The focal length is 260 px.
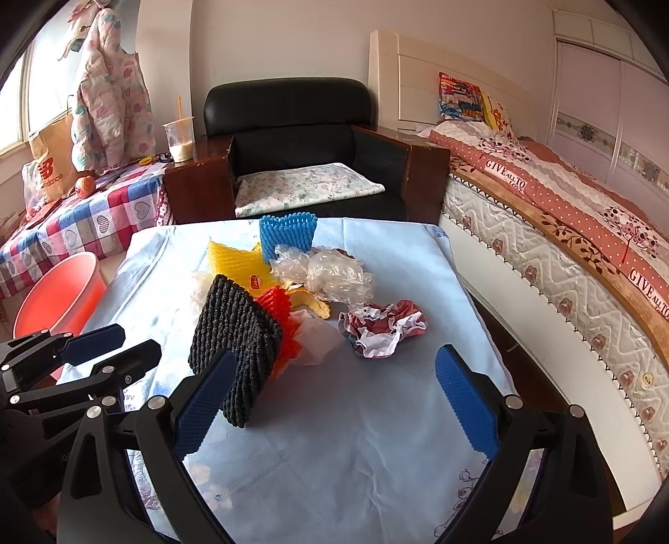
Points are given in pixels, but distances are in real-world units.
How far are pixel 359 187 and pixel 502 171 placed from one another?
0.501 meters

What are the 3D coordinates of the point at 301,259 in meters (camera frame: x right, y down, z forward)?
(-0.032, -0.015, 0.241)

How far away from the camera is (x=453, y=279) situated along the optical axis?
306 millimetres

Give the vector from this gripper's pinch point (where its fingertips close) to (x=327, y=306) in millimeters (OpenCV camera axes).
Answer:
(-9, -6, 129)

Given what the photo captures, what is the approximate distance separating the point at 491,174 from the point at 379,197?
1.343ft

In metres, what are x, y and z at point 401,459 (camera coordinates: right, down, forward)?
(0.050, 0.140, 0.156)

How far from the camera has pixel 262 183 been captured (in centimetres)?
82.6

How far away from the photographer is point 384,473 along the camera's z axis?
0.482 ft

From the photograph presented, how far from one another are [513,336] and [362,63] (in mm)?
1497

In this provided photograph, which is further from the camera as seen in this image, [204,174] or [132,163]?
[132,163]

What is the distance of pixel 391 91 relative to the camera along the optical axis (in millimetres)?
1090

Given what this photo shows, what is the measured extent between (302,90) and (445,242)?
103.8cm

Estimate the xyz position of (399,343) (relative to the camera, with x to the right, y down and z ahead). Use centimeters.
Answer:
(6.3, 6.7, 24.4)

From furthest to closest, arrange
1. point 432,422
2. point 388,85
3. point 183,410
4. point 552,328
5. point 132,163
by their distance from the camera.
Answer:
point 388,85
point 132,163
point 552,328
point 432,422
point 183,410

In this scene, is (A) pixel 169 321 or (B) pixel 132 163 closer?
(A) pixel 169 321

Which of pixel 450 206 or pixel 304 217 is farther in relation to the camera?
pixel 450 206

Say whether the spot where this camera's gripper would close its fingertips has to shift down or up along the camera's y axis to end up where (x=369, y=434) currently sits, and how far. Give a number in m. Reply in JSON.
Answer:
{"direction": "down", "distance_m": 0.088}

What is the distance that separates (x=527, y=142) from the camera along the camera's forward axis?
1.235 m

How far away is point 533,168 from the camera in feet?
2.121

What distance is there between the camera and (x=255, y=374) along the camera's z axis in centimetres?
15.4

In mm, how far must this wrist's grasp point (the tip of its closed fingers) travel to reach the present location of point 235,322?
85

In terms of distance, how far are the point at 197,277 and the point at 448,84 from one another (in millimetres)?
1570

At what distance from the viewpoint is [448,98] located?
1.108 metres

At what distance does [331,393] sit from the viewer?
0.203m

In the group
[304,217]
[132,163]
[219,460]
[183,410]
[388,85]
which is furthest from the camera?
[388,85]

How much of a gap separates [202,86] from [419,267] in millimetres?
1319

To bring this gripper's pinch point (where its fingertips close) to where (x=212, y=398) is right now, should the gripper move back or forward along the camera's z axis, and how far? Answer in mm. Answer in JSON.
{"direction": "back", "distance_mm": 47}
